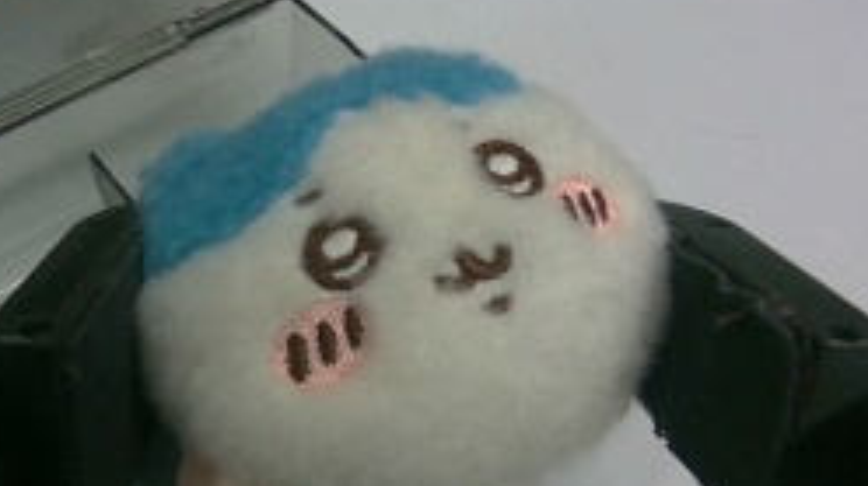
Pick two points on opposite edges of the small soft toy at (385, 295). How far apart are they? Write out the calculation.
Real size ≈ 5.1 cm
Endpoints: (166, 417), (625, 163)
Apparent size = sqrt((625 - 166)^2 + (417 - 163)^2) = 525 px
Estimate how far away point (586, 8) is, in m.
0.271
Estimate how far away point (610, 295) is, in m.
0.069
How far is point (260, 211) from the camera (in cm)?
7.1
